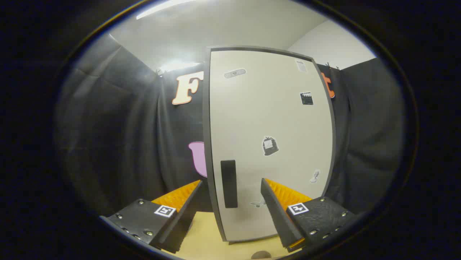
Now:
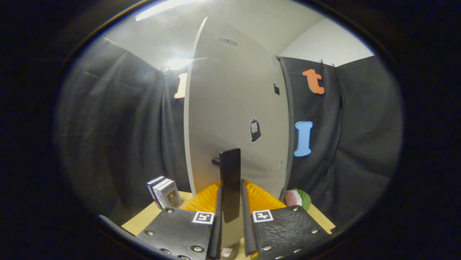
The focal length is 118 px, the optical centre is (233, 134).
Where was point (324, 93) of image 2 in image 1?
[334, 97]
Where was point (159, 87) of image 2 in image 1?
[154, 90]
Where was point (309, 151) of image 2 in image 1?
hidden
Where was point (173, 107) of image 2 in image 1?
[170, 115]
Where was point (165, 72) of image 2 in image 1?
[162, 74]
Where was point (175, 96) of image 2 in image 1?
[173, 102]
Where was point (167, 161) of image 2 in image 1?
[166, 177]
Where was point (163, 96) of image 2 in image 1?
[158, 101]
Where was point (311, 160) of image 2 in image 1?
hidden
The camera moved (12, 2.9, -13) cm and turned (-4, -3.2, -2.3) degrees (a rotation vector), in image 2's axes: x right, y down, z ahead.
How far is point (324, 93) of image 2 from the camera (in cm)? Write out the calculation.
Match in image 1: (334, 97)
Lens distortion: too large to triangulate
Estimated depth ≈ 71.6 cm
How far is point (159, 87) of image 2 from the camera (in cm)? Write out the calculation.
Match in image 1: (154, 90)
Lens distortion: too large to triangulate
Estimated depth ≈ 86.1 cm
